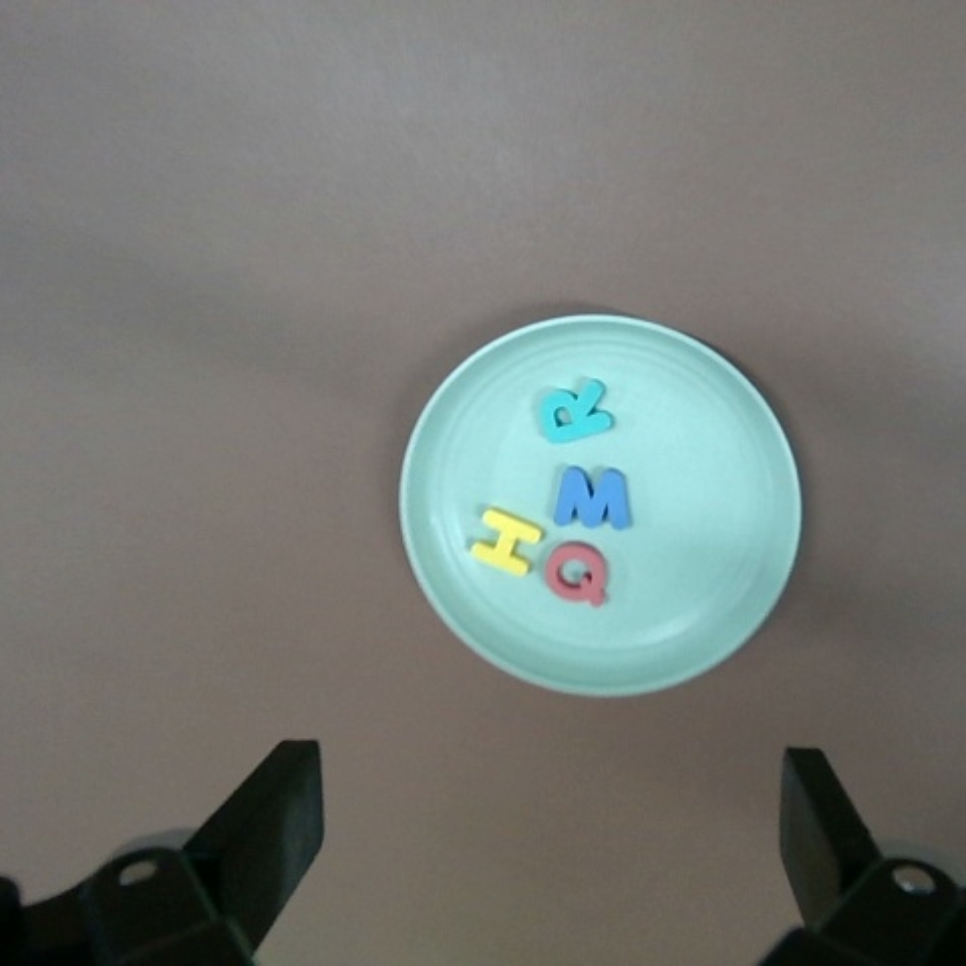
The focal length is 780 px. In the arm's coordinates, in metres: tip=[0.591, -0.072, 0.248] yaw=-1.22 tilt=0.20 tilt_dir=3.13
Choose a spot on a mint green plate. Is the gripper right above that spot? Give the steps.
Mint green plate: pixel (701, 564)
Where the gripper would land: (615, 482)
Gap right in the image ≈ 0.045 m
Gap up in the image ≈ -0.047 m
Image right, in the arm's axes = (cos(yaw), sin(yaw)) = (cos(-1.22), sin(-1.22)) = (0.344, -0.939)
Image up, in the arm's axes = (-sin(yaw), cos(yaw)) = (0.939, 0.344)
Move = gap right × image right + gap up × image up = 0.045 × (0.344, -0.939) + (-0.047) × (0.939, 0.344) = (-0.029, -0.058) m
Goal = tip + move = (0.591, -0.072) + (-0.029, -0.058) = (0.562, -0.130) m
Distance to move = √((-0.029)² + (-0.058)²) = 0.065 m
Lined up (within 0.02 m)? 0.065 ≥ 0.02, so no
